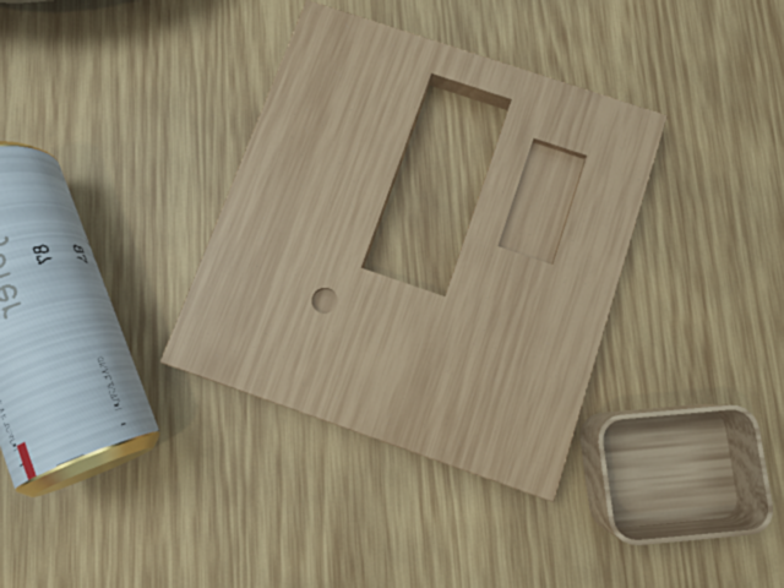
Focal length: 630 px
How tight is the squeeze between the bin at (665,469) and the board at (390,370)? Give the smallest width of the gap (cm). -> 0.6
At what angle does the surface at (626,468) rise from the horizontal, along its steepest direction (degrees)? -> 0
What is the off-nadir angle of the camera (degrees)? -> 9
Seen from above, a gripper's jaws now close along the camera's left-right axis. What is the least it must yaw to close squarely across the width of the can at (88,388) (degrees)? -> 25
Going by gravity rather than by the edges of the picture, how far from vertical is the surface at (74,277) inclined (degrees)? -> 29
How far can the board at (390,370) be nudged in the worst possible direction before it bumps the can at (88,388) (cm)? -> 1.0
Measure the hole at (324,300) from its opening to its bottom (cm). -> 0.4
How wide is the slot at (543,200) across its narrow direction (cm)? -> 2.5
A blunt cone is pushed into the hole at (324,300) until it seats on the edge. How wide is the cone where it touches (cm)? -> 1.1
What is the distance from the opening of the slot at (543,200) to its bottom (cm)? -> 0.5
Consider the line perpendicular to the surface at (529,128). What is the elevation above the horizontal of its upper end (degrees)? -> 90
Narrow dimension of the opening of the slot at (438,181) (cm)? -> 3.9
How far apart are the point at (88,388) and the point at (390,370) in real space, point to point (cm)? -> 11.6
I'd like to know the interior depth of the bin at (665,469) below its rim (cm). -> 2.3
